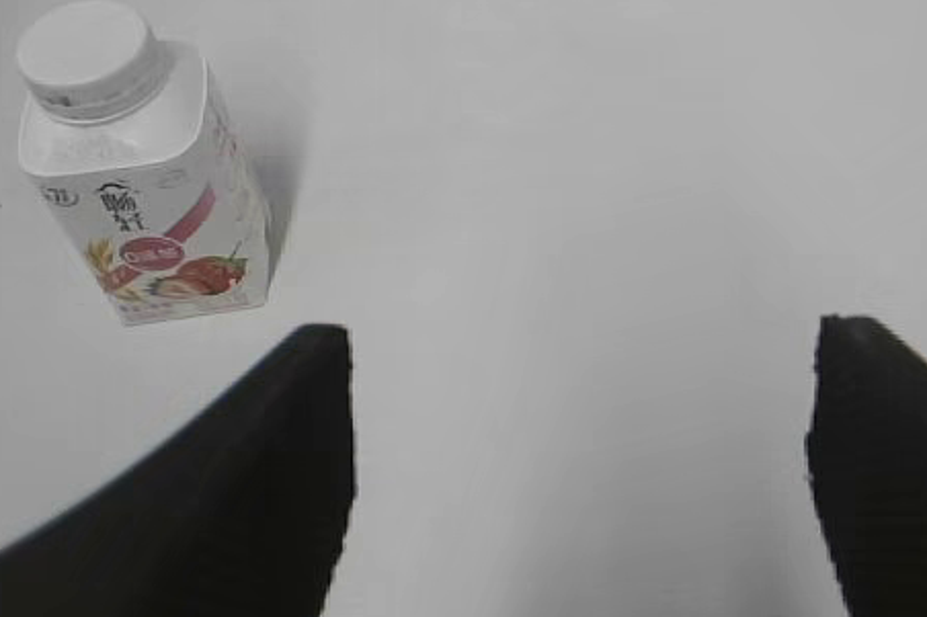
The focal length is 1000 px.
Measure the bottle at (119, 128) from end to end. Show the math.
Real size: about 12.2 cm
Edge pixels: (66, 6), (200, 315)
Size in the image = sqrt((200 - 66)^2 + (315 - 6)^2) = 337 px
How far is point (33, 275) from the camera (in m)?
0.40
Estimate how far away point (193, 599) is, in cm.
7.5
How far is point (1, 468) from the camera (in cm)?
35.3
